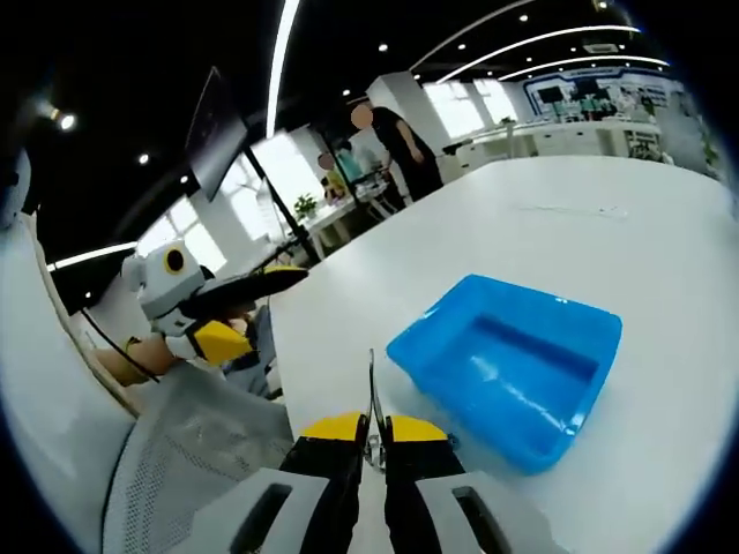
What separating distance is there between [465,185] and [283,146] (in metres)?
3.89

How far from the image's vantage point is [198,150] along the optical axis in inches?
27.73

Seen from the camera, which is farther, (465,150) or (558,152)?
(465,150)

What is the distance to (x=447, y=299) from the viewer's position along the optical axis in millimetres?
231

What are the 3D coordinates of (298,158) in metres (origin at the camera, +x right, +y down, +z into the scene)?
(-1.271, -2.349, 3.553)

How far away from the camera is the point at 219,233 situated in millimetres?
3427

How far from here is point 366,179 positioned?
1754 mm

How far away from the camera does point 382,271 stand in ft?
1.59

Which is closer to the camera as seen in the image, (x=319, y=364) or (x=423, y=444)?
(x=423, y=444)

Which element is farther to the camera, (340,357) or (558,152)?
(558,152)

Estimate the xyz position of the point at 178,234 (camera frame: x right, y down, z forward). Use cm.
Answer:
(-331.3, -104.7, 308.6)

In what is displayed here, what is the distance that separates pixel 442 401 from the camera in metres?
0.18

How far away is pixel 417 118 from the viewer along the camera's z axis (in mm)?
3024

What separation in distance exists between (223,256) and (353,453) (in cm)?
436.9

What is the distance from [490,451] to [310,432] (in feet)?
0.46

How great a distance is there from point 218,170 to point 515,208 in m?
0.98

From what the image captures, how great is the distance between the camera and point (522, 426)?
138mm
